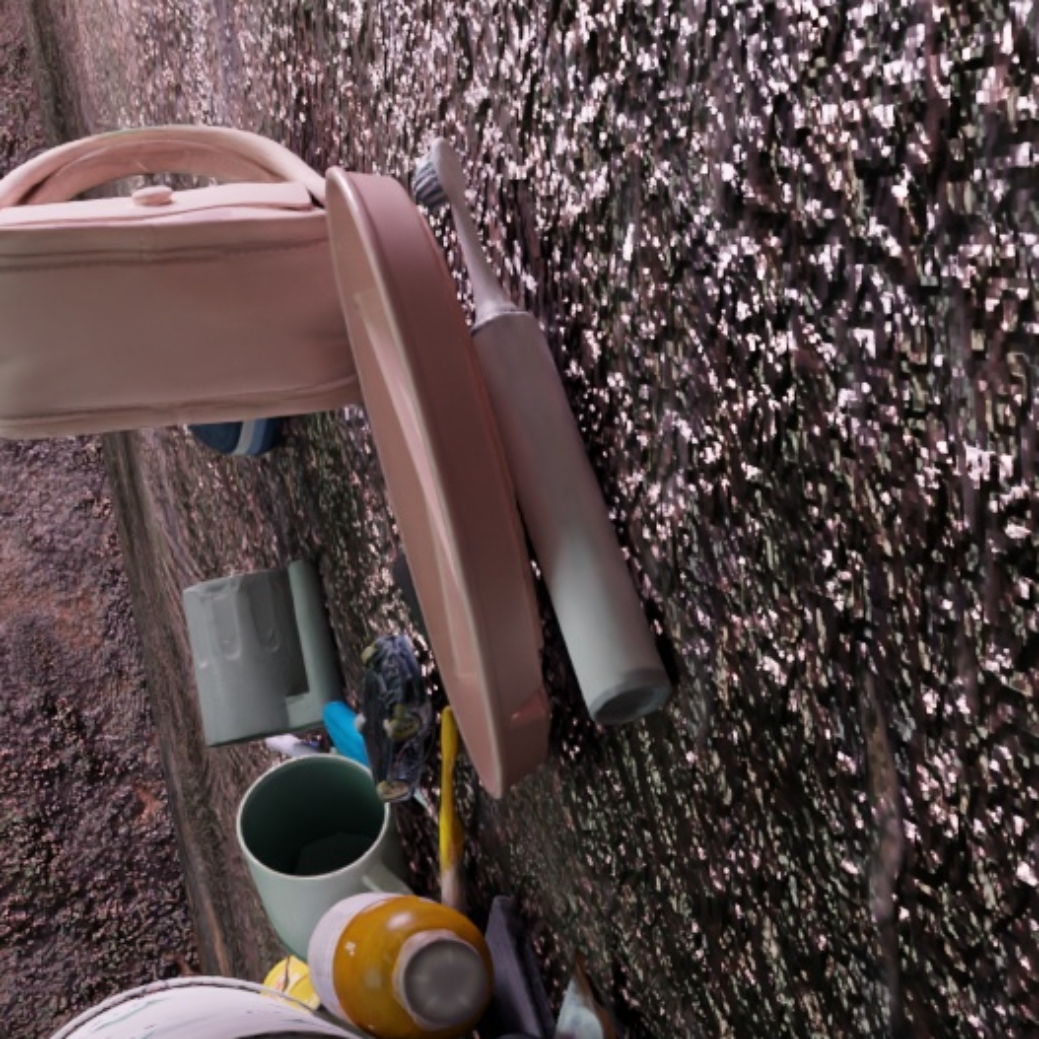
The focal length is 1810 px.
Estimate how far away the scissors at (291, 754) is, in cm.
123.6
